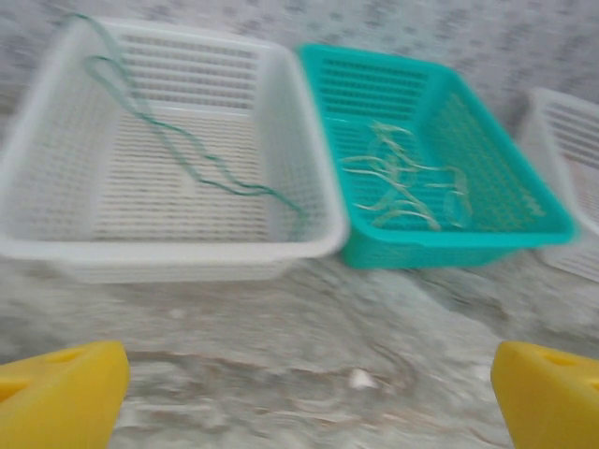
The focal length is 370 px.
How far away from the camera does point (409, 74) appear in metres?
0.559

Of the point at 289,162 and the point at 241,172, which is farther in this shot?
the point at 241,172

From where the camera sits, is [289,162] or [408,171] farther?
[408,171]

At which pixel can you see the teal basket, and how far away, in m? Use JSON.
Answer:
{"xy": [449, 245], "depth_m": 0.323}

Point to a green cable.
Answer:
(183, 163)

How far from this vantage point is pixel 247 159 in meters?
0.479

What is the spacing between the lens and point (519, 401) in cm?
8.3

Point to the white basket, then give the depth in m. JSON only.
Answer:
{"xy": [168, 251], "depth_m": 0.254}

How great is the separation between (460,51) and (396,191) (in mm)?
261

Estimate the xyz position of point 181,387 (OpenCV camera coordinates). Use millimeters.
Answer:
(-100, 133, 297)

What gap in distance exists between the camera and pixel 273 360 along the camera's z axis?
32.8 centimetres

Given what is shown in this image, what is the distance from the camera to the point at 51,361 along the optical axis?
0.079m

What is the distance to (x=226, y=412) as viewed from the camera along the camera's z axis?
293 millimetres

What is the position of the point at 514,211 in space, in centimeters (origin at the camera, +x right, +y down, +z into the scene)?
(25.7, -1.6, 44.6)

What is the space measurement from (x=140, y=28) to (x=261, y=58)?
0.151 metres

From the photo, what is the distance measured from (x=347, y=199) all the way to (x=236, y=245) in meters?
0.115

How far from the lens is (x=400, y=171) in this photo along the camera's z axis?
540 mm

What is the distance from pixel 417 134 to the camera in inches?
24.17

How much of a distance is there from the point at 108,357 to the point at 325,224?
24.9 centimetres

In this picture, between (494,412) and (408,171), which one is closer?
(494,412)
